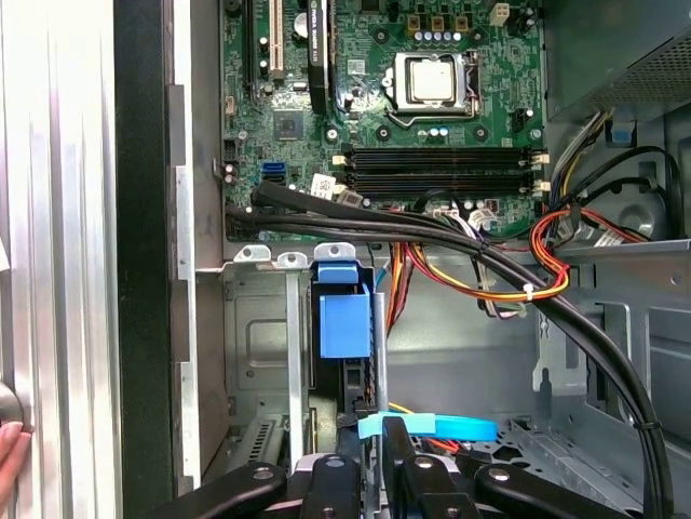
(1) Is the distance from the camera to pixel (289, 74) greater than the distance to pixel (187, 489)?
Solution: Yes
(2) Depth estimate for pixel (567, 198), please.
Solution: 0.32 metres
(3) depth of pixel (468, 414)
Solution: 0.34 metres
